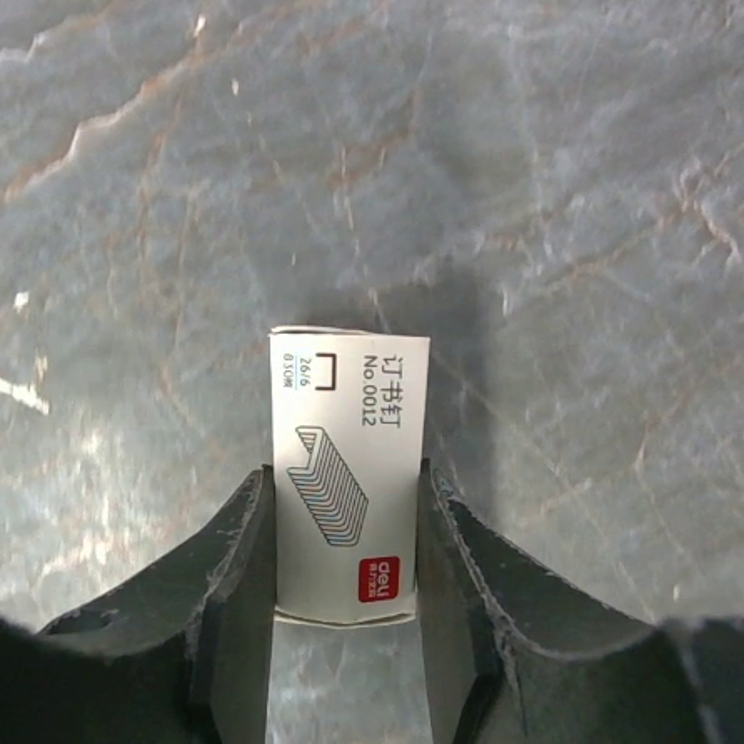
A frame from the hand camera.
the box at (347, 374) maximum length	5.6 centimetres
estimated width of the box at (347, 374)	2.7 centimetres
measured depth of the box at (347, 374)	13.4 centimetres
